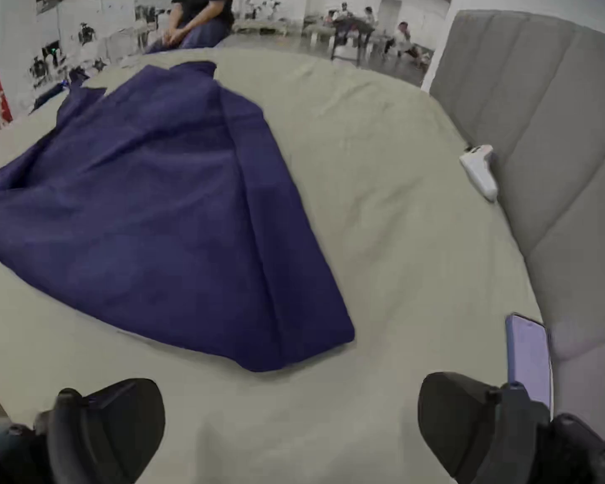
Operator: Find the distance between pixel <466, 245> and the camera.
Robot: Pixel <466, 245> sits about 22.8 cm away.
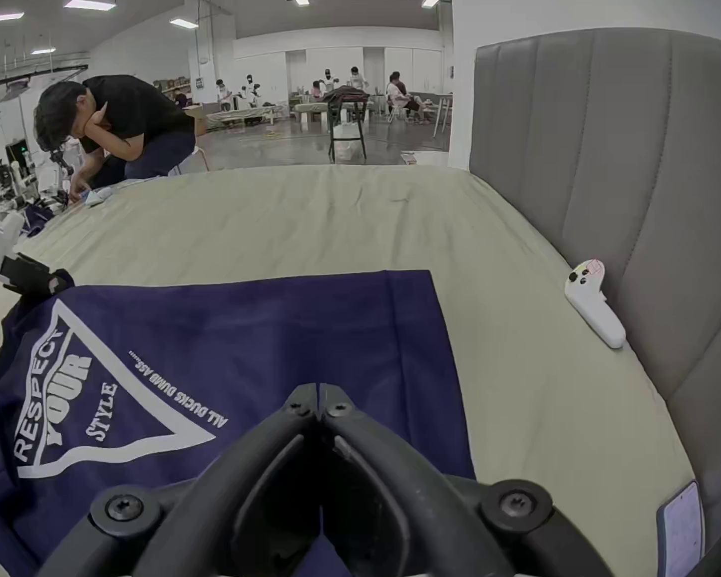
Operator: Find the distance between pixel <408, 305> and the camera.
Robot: Pixel <408, 305> sits about 29.0 cm away.
